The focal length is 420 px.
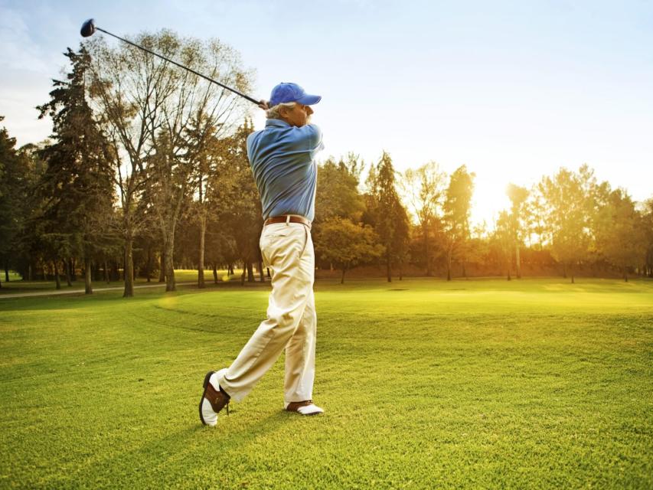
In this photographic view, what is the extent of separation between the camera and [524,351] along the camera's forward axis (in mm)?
6576

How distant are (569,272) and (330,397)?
68.6 metres

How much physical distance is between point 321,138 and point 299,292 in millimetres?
1537

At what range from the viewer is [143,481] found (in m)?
2.73

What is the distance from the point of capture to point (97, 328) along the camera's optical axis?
1154 cm

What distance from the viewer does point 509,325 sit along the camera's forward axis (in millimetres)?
8213

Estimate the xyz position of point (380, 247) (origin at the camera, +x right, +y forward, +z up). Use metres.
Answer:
(6.31, 49.89, -0.32)

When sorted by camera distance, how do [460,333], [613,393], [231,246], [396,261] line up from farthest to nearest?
[396,261] → [231,246] → [460,333] → [613,393]

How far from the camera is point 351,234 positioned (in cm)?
4626

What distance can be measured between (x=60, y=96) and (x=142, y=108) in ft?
29.1

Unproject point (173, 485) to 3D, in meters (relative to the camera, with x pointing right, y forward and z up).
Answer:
(-0.96, 2.66, -1.51)

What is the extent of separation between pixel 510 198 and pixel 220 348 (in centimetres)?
5537

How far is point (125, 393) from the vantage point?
498cm

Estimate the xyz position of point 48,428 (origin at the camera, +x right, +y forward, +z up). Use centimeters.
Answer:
(-248, 381, -164)

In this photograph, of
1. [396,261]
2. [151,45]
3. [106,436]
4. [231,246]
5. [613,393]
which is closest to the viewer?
[106,436]

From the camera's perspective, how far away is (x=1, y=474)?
113 inches

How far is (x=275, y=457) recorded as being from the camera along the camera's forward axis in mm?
3040

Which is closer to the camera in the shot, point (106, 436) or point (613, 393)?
point (106, 436)

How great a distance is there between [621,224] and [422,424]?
199 ft

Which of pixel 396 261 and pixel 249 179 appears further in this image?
pixel 396 261

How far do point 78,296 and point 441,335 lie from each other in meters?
30.2

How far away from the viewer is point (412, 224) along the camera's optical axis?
61962 millimetres

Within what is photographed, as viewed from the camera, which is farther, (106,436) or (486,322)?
(486,322)
